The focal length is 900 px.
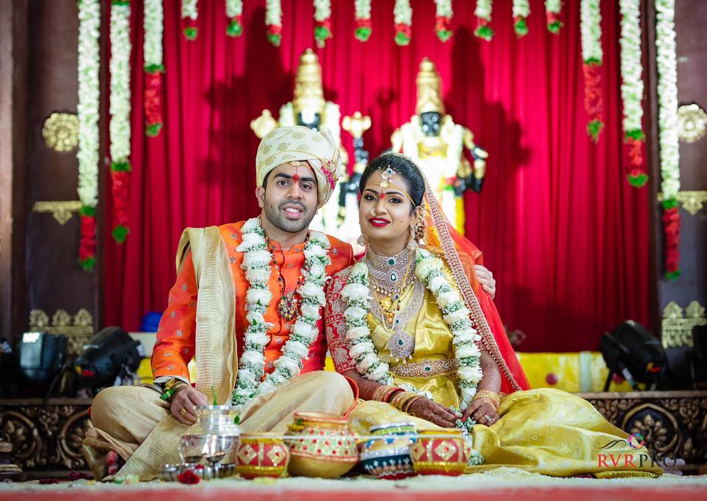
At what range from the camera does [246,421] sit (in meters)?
3.12

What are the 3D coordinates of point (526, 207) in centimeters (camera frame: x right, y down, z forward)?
(138, -35, 718)

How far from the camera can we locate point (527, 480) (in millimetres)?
2328

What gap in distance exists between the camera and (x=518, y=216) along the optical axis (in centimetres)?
717

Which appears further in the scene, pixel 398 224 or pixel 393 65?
pixel 393 65

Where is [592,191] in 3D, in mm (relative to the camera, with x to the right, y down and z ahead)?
(1899, -465, 7121)

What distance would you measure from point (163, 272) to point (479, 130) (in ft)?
9.07

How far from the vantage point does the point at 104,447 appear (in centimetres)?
323

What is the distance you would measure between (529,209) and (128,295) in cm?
323

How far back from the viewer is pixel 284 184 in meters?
3.82

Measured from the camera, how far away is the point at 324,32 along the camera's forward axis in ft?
23.0

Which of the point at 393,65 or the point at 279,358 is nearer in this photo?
the point at 279,358

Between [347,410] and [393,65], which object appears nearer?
[347,410]

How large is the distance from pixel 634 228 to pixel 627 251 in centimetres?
19

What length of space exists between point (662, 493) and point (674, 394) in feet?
12.1

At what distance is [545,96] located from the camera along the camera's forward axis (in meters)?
7.23

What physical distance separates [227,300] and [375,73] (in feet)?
13.3

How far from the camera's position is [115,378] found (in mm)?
5363

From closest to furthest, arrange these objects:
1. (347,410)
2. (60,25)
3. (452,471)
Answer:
(452,471) < (347,410) < (60,25)

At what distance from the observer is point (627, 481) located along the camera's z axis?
2512 mm

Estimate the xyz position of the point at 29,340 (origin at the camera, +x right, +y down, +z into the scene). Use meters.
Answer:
(-1.92, 0.54, 5.32)

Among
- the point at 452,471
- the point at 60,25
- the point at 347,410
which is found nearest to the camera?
the point at 452,471

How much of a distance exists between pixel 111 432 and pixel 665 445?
136 inches
